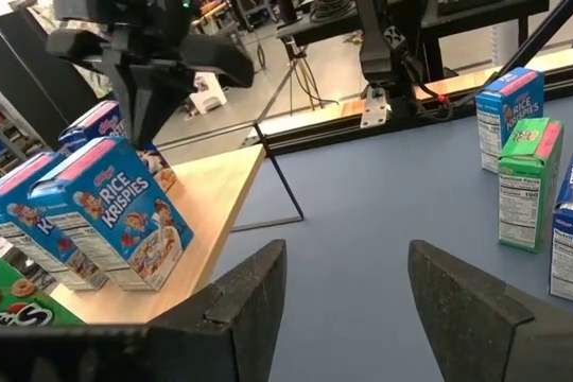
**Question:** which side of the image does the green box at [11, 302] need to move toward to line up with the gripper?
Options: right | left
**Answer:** right

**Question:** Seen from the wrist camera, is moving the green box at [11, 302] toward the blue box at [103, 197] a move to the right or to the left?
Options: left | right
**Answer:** right

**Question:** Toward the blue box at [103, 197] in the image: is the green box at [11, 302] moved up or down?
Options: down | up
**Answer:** up

